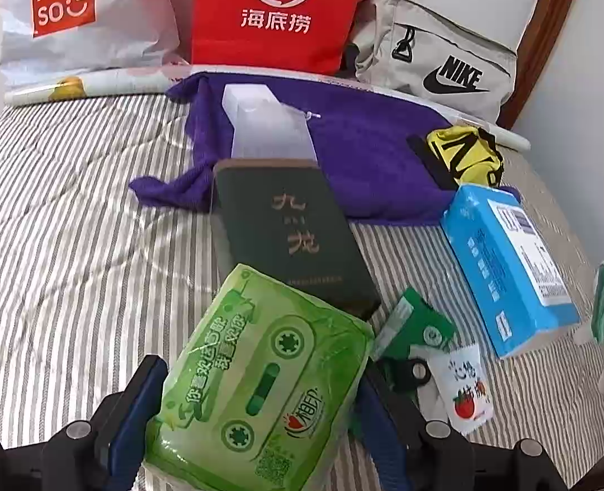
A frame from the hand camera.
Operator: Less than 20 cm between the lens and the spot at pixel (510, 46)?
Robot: No
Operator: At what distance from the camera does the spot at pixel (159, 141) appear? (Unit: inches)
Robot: It's 12.7 in away.
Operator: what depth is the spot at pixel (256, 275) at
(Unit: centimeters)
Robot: Close to 11.2 cm.
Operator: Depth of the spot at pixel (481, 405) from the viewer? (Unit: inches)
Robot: 8.4 in or so.
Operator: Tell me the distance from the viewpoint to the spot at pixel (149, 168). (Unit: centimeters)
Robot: Looks like 29.5 cm.
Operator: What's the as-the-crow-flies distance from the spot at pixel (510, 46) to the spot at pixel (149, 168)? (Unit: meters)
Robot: roughly 0.676 m
